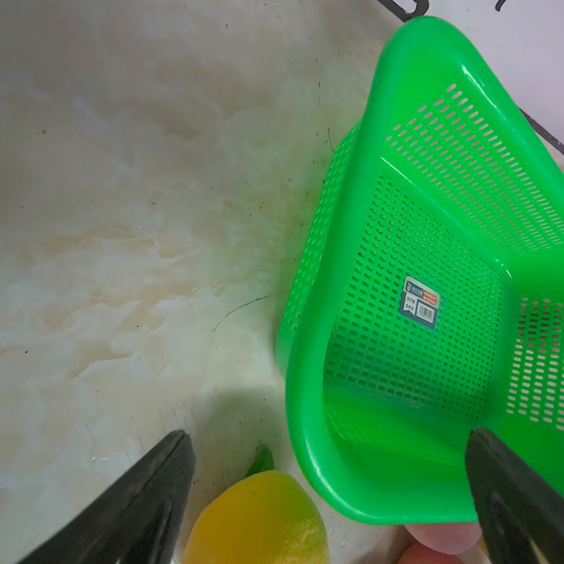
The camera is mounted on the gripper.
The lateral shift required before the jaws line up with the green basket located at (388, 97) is 1.3 in to the right.
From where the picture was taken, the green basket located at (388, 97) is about 6.2 in away.
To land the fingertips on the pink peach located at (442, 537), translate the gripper 3.5 in to the right, 7.3 in down and 2.5 in forward.
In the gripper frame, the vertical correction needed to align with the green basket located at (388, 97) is 3.5 in up.
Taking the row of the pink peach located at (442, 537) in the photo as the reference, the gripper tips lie above it.
